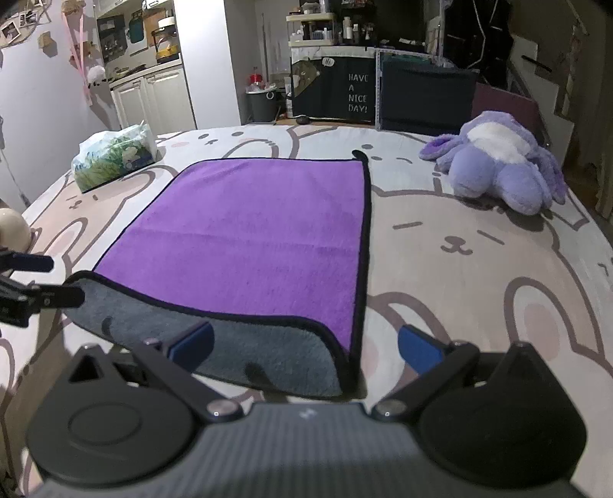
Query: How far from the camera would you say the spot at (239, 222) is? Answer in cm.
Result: 31.2
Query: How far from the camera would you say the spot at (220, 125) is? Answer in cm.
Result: 210.1
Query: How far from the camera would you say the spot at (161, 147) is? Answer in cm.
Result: 54.3
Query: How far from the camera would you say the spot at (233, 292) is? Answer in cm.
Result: 24.3
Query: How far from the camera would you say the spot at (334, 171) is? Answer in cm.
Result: 38.0
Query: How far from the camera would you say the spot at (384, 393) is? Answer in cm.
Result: 17.5
